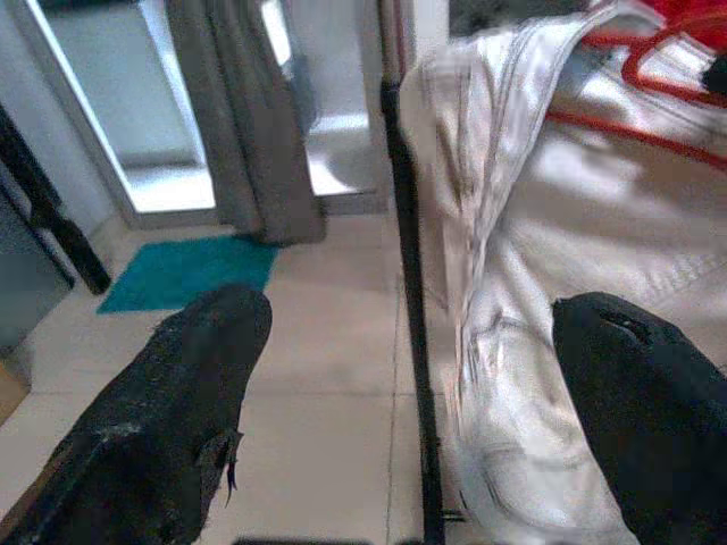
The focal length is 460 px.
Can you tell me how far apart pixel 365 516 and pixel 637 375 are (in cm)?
86.1

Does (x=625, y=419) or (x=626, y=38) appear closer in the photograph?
(x=625, y=419)

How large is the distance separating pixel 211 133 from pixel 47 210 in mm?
456

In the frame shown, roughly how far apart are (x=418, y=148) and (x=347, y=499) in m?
0.727

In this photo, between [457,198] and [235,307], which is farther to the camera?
[457,198]

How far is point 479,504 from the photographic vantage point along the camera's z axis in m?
0.295

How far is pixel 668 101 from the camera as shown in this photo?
0.245m

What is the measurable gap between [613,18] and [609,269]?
0.144 m

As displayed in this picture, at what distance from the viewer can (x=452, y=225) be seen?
0.300 metres

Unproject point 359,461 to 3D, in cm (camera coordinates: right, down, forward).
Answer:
(-1.5, 36.3, 88.3)

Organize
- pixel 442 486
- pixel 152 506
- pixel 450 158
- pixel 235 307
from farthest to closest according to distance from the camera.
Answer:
pixel 442 486, pixel 450 158, pixel 235 307, pixel 152 506

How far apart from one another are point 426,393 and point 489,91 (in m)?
0.545

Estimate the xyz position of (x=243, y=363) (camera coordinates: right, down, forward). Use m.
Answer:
(-0.023, 0.017, 0.086)

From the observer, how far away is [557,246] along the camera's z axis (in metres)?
0.305

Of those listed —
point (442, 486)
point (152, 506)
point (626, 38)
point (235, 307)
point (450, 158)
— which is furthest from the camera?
point (442, 486)

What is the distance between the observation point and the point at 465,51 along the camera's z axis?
27.1 centimetres

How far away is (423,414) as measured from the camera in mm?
765

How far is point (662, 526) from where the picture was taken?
6.8 centimetres

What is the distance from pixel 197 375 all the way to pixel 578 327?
71mm

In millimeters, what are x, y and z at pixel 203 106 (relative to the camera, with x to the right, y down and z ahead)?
(-383, -392, 1073)

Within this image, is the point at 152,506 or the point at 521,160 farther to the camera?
the point at 521,160

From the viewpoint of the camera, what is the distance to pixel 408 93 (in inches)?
12.66

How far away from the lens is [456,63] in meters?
0.277
